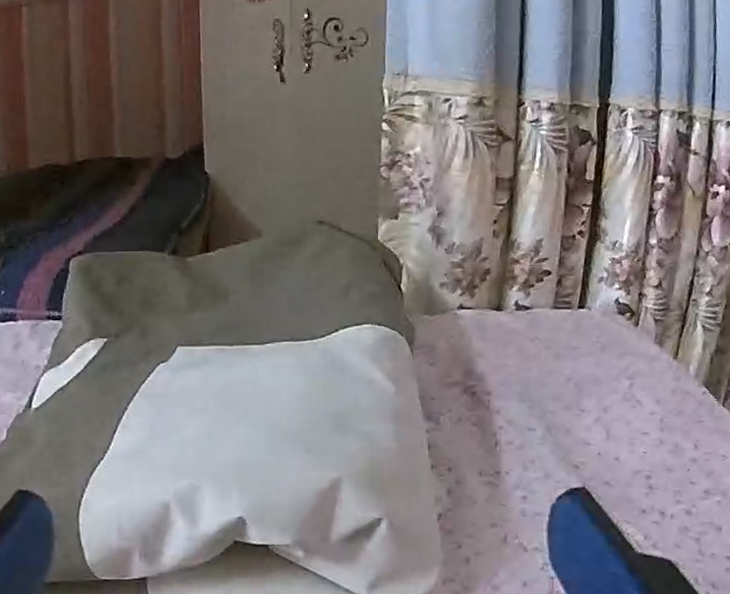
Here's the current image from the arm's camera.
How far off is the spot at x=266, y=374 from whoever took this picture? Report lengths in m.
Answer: 0.317 m
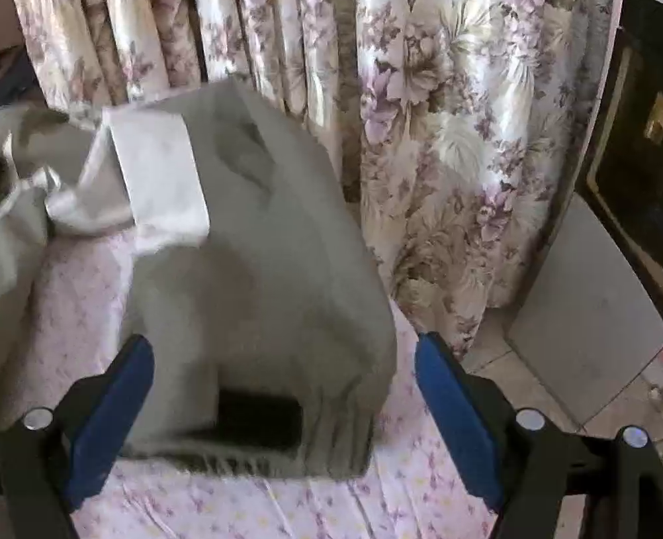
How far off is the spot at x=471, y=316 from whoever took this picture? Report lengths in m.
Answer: 0.833 m
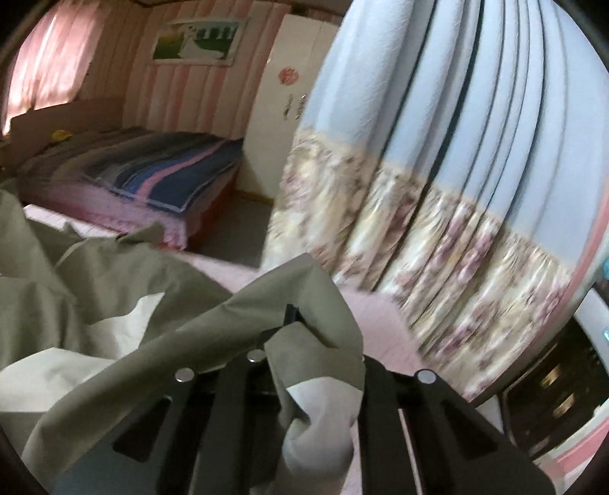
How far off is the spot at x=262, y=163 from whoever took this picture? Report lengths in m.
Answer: 2.312 m
